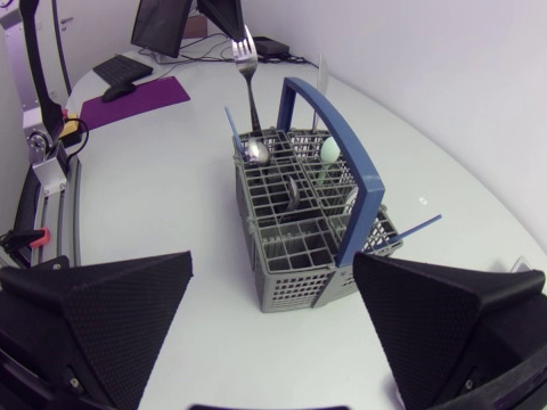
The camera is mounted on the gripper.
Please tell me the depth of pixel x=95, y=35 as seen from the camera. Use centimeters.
about 165.7 centimeters
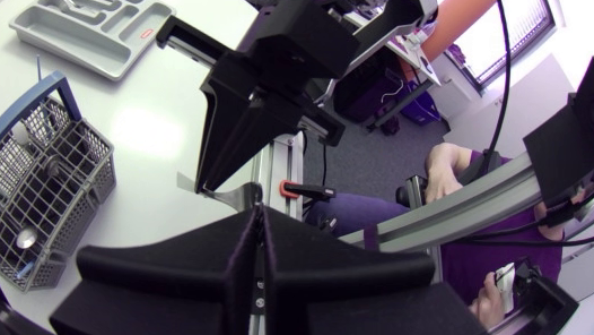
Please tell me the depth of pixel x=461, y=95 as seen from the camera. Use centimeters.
about 286.1 centimeters
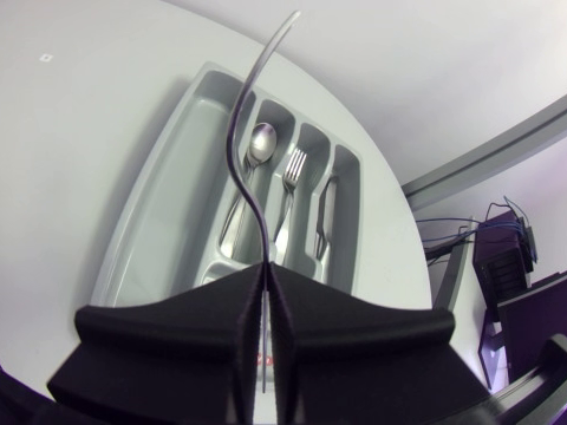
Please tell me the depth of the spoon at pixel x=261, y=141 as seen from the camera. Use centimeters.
about 35.4 centimeters
